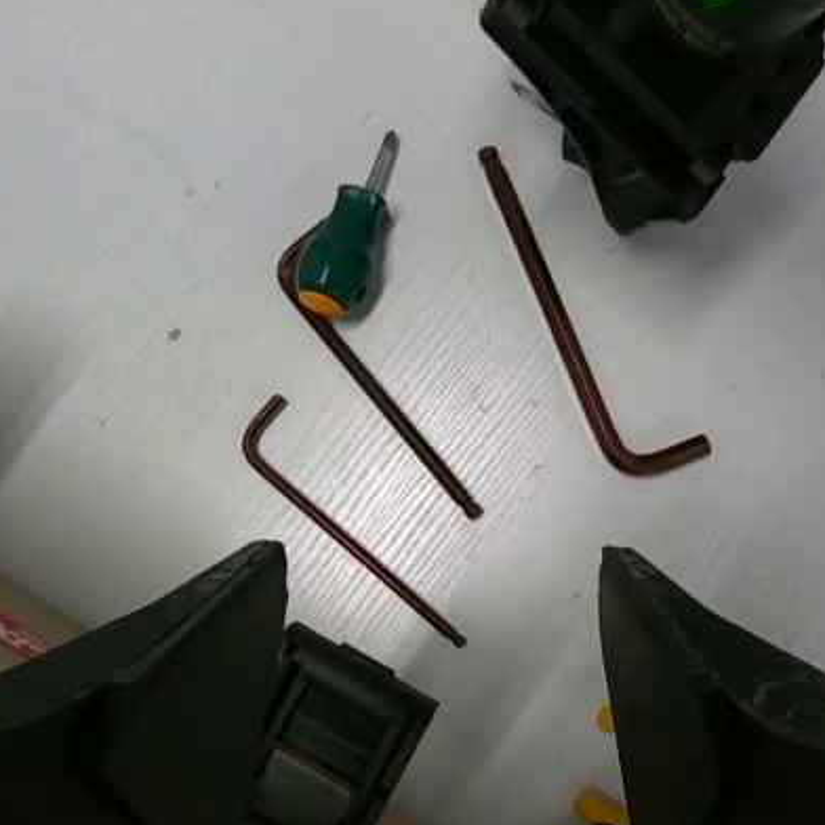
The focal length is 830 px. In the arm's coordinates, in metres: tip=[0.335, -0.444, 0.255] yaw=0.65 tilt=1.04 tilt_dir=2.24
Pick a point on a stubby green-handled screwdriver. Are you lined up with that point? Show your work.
Stubby green-handled screwdriver: at (341, 257)
Going straight down, the gripper lands at: (481, 584)
Offset right in the picture ≈ -0.063 m
Offset up in the picture ≈ 0.147 m
Picture right, in the arm's axes = (cos(yaw), sin(yaw)) = (cos(0.65), sin(0.65)) = (0.796, 0.605)
Picture up, in the arm's axes = (-sin(yaw), cos(yaw)) = (-0.605, 0.796)
Move = offset right · picture right + offset up · picture up = -0.063 · (0.796, 0.605) + 0.147 · (-0.605, 0.796) = (-0.139, 0.079) m
Goal = tip + move = (0.335, -0.444) + (-0.139, 0.079) = (0.196, -0.365) m
Distance to move = √((-0.139)² + 0.079²) = 0.160 m
Lined up (within 0.02 m)? 0.160 ≥ 0.02, so no
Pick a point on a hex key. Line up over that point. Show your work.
Hex key: at (645, 464)
Going straight down, the gripper lands at: (481, 584)
Offset right in the picture ≈ 0.075 m
Offset up in the picture ≈ 0.055 m
Picture right, in the arm's axes = (cos(yaw), sin(yaw)) = (cos(0.65), sin(0.65)) = (0.796, 0.605)
Picture up, in the arm's axes = (-sin(yaw), cos(yaw)) = (-0.605, 0.796)
Move = offset right · picture right + offset up · picture up = 0.075 · (0.796, 0.605) + 0.055 · (-0.605, 0.796) = (0.026, 0.089) m
Goal = tip + move = (0.335, -0.444) + (0.026, 0.089) = (0.361, -0.355) m
Distance to move = √(0.026² + 0.089²) = 0.093 m
Lined up before moving (within 0.02 m)? 0.093 ≥ 0.02, so no
